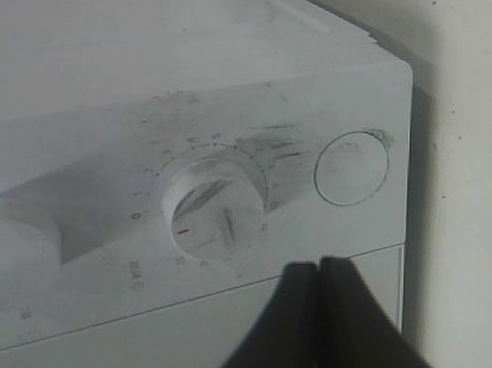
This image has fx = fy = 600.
1. Poking the dial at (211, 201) so it drifts toward the round button at (352, 171): right or left side, as the camera sees it?
(a) right
(b) left
b
2. Suppose a robot labels objects in order along a horizontal pass, and the round button at (352, 171) gets an earlier label than the dial. Did it start at the right or left?
(a) right
(b) left
a
